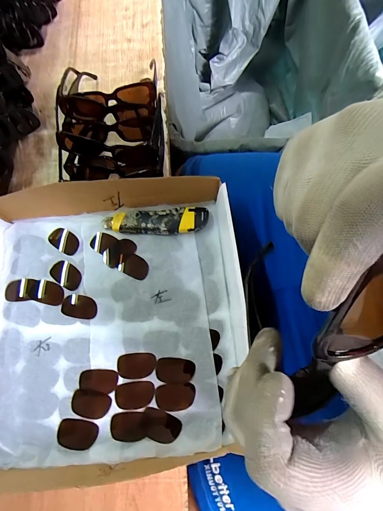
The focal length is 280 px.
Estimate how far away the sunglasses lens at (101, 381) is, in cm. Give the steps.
Edge pixels: (79, 376), (117, 383)
Real size ≈ 5.0 cm
Size in pixels = √((117 − 79)² + (383 − 376)²) = 39 px
Distance from the camera = focal length × real size / size in pixels = 280 × 5.0 / 39 = 35.9 cm
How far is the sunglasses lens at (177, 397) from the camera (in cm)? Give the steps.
Edge pixels: (155, 397), (195, 397)
Real size ≈ 5.0 cm
Size in pixels = 195 − 155 = 40 px
Distance from the camera = focal length × real size / size in pixels = 280 × 5.0 / 40 = 35.0 cm
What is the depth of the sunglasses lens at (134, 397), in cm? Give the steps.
Edge pixels: (114, 394), (154, 394)
Real size ≈ 5.0 cm
Size in pixels = 154 − 114 = 40 px
Distance from the camera = focal length × real size / size in pixels = 280 × 5.0 / 40 = 35.0 cm
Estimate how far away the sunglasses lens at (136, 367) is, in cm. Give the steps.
Edge pixels: (117, 367), (156, 363)
Real size ≈ 5.2 cm
Size in pixels = √((156 − 117)² + (367 − 363)²) = 39 px
Distance from the camera = focal length × real size / size in pixels = 280 × 5.2 / 39 = 37.3 cm
